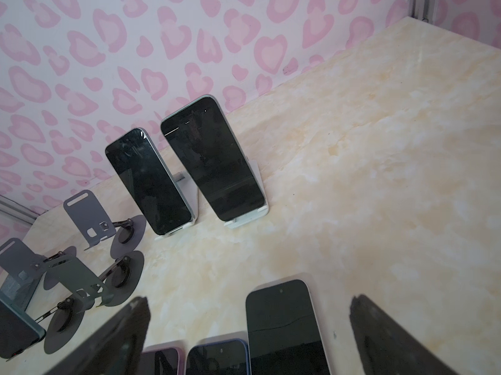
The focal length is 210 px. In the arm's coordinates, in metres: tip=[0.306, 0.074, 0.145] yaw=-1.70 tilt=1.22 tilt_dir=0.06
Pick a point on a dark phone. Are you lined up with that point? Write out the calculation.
Dark phone: at (284, 336)
Where the gripper would land, going straight down: (314, 346)
Offset right in the image ≈ -0.026 m
Offset up in the image ≈ 0.008 m
Image right, in the arm's axes = (cos(yaw), sin(yaw)) = (cos(-1.70), sin(-1.70)) = (-0.129, -0.992)
Image up, in the arm's axes = (-sin(yaw), cos(yaw)) = (0.992, -0.129)
Move = offset right × image right + offset up × image up = -0.026 × (-0.129, -0.992) + 0.008 × (0.992, -0.129) = (0.011, 0.025) m
New position = tip + move = (0.306, 0.074) + (0.011, 0.025) = (0.317, 0.099) m
Distance to move = √(0.011² + 0.025²) = 0.027 m
Lined up (within 0.02 m)? 0.027 ≥ 0.02, so no
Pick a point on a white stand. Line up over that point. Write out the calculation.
White stand: at (259, 212)
Where the gripper would land, going straight down: (314, 346)
Offset right in the image ≈ -0.047 m
Offset up in the image ≈ 0.141 m
Image right, in the arm's axes = (cos(yaw), sin(yaw)) = (cos(-1.70), sin(-1.70)) = (-0.129, -0.992)
Image up, in the arm's axes = (-sin(yaw), cos(yaw)) = (0.992, -0.129)
Move = offset right × image right + offset up × image up = -0.047 × (-0.129, -0.992) + 0.141 × (0.992, -0.129) = (0.146, 0.028) m
New position = tip + move = (0.306, 0.074) + (0.146, 0.028) = (0.452, 0.102) m
Distance to move = √(0.146² + 0.028²) = 0.149 m
Lined up already (within 0.02 m)? 0.149 ≥ 0.02, so no
